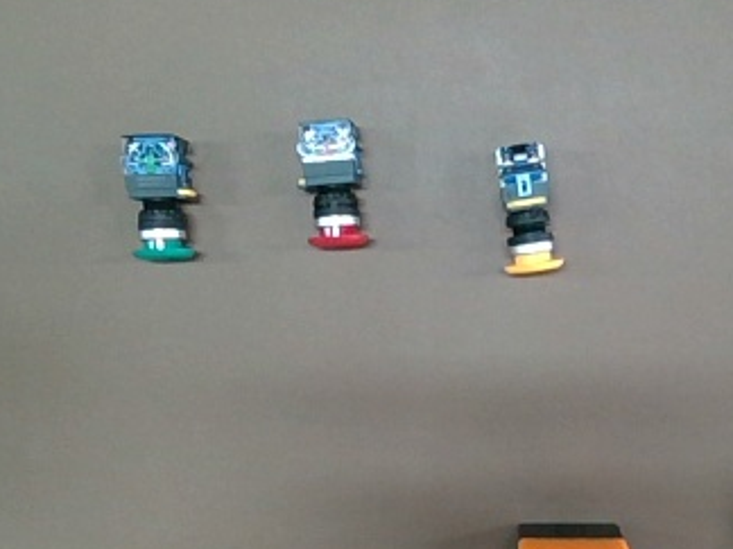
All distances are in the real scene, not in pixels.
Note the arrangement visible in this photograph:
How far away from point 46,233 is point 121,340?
0.09 m

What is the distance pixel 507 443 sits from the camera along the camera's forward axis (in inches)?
23.15

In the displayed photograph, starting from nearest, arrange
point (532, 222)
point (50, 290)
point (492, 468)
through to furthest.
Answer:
1. point (532, 222)
2. point (492, 468)
3. point (50, 290)

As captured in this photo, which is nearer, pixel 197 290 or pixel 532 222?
pixel 532 222

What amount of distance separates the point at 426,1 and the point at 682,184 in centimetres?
20.3

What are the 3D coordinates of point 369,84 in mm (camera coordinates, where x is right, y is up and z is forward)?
(5, 122, 589)

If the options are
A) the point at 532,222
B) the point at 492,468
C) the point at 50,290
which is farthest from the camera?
the point at 50,290

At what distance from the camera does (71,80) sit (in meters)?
0.62

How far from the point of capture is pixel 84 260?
62.6 centimetres

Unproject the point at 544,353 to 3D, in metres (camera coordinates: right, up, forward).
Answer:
(0.120, -0.053, 0.581)

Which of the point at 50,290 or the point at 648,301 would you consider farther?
the point at 50,290

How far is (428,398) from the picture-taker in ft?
1.95

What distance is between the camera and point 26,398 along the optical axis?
2.095 ft

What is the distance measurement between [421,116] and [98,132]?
0.21 meters

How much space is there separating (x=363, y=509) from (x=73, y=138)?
31.5cm

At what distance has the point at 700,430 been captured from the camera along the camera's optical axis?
0.57 metres

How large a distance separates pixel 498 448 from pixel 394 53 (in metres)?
0.27

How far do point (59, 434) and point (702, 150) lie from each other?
47.9 cm

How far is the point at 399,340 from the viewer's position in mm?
596

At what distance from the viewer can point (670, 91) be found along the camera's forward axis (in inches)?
21.99

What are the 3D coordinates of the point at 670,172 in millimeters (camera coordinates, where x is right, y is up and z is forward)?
(199, 67, 561)

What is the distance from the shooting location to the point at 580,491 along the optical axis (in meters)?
0.58

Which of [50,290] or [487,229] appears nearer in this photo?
[487,229]
